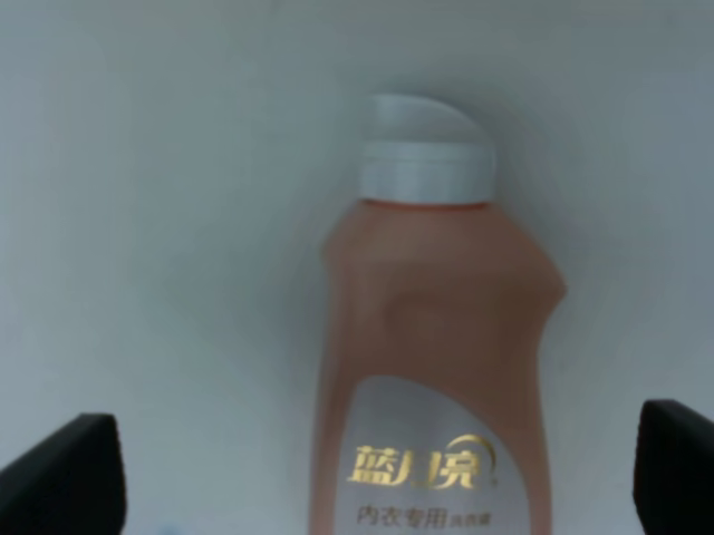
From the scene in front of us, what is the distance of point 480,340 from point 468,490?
33 millimetres

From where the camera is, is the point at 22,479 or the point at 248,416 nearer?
the point at 22,479

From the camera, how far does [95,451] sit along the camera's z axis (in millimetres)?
109

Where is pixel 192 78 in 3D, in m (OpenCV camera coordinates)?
(-0.038, -0.046, 0.160)

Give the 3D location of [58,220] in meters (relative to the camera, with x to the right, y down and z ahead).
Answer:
(-0.072, -0.013, 0.164)

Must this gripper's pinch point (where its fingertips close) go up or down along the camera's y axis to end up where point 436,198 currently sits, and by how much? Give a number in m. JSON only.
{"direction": "up", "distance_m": 0.047}

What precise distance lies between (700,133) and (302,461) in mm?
130

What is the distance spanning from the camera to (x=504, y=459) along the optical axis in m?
0.148

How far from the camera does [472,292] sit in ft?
0.465

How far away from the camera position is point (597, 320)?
17.5 centimetres

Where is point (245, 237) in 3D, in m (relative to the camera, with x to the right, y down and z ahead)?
(-0.027, -0.009, 0.167)

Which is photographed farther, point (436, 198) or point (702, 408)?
point (702, 408)

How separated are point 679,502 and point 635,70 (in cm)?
10.6

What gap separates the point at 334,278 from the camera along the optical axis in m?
0.157

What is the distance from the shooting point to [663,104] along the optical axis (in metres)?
0.167

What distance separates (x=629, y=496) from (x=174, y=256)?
13.6 cm

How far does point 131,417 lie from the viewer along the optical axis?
0.566 ft

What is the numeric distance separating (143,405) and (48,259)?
43 mm

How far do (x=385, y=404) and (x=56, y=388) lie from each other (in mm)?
86

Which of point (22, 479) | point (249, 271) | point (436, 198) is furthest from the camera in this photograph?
point (249, 271)

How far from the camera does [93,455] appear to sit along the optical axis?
0.108m

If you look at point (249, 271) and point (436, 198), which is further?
point (249, 271)

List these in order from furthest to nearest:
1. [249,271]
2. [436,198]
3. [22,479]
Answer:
[249,271] > [436,198] > [22,479]

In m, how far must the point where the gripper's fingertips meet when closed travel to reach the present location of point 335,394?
0.032

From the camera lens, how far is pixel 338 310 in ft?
0.497

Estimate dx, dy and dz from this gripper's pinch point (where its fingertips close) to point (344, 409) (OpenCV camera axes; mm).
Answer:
(-7, -1, 28)

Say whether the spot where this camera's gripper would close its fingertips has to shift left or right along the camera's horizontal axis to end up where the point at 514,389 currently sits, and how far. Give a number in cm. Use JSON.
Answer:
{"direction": "right", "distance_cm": 3.1}
